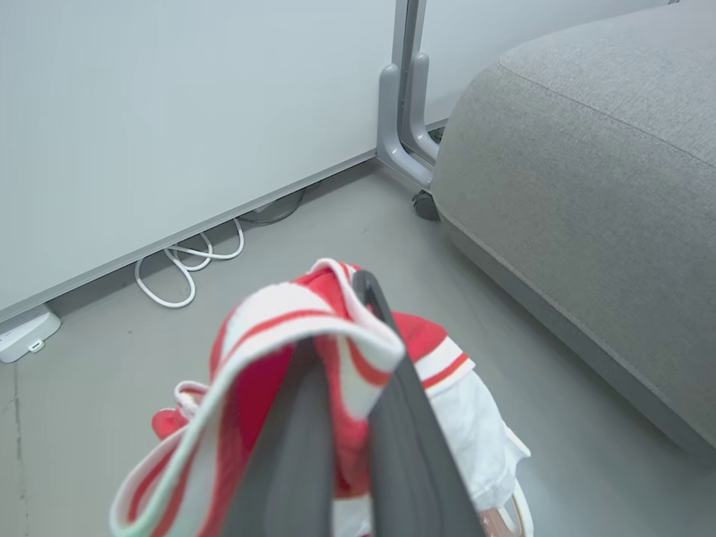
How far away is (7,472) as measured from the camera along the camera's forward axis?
44.5 cm

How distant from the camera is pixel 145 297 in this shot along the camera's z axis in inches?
24.35

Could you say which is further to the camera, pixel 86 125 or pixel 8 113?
pixel 86 125

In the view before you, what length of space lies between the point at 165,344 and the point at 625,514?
25.60 inches

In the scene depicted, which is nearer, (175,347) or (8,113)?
(8,113)

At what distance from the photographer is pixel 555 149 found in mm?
372

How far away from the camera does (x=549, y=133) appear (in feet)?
1.225

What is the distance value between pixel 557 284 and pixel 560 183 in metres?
0.124

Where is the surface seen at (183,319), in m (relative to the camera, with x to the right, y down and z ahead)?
(-0.282, 0.083, 0.591)

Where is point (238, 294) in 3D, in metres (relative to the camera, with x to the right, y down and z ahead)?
(-0.203, 0.045, 0.621)

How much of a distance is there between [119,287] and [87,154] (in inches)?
10.58

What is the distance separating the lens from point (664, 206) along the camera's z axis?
1.003ft

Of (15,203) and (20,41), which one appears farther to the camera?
(15,203)

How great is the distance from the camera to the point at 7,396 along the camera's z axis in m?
0.508

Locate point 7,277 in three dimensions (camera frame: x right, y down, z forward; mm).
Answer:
(-481, 13, 482)

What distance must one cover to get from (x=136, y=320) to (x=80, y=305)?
11.5cm

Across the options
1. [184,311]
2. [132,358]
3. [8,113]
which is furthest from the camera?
[184,311]

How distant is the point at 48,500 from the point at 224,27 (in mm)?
625

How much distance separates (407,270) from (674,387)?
0.393m

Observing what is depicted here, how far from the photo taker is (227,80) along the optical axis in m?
0.492

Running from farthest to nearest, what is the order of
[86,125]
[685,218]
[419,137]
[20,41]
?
1. [419,137]
2. [86,125]
3. [20,41]
4. [685,218]

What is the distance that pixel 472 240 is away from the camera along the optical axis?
1.771 ft

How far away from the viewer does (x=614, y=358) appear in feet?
1.329
